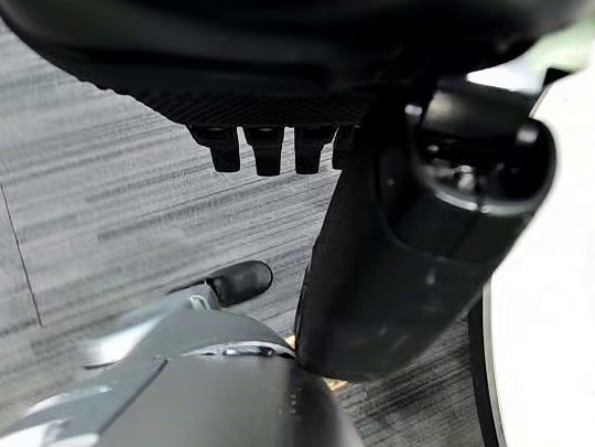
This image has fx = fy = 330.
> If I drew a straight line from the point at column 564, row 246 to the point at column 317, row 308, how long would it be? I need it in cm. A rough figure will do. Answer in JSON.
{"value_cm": 31}
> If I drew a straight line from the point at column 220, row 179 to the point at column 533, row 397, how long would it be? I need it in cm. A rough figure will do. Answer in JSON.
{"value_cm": 55}
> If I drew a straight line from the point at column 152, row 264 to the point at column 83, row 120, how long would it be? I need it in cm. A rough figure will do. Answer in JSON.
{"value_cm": 30}
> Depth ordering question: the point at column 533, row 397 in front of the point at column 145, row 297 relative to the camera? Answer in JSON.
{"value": true}
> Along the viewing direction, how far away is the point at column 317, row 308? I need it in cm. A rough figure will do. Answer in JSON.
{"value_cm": 7}
